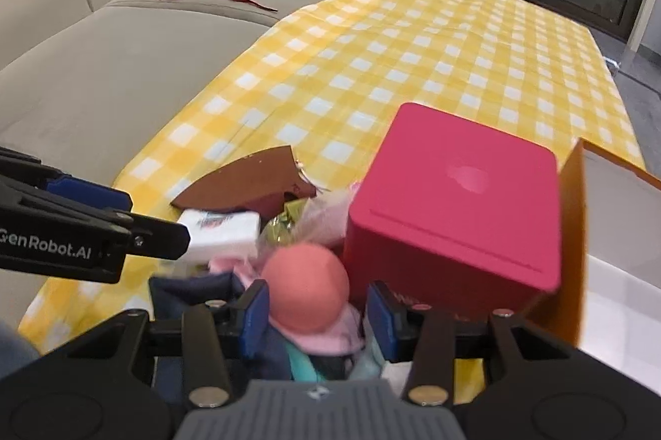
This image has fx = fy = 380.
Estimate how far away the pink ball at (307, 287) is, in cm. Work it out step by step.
Actual size ≈ 5.1 cm
Opposite edges: (297, 244), (317, 331)
Size in pixels = √((317 - 297)² + (331 - 244)²) = 89 px
Depth = focal length × actual size / size in pixels = 380 × 5.1 / 89 = 21.8 cm
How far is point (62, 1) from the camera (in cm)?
69.8
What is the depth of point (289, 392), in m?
0.060
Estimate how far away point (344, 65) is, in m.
0.495
